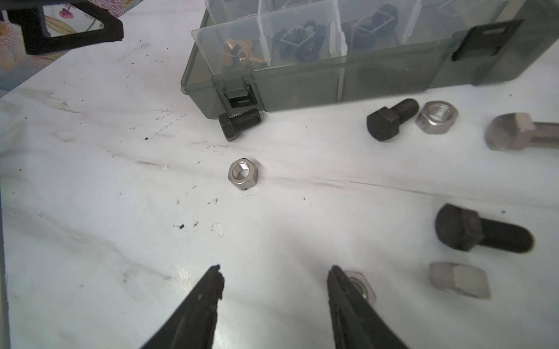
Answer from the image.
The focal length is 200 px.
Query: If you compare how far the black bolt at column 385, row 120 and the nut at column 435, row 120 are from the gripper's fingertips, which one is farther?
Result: The nut.
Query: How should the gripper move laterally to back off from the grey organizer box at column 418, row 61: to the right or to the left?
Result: Left.
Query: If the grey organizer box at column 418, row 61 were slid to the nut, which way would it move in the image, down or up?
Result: Down.
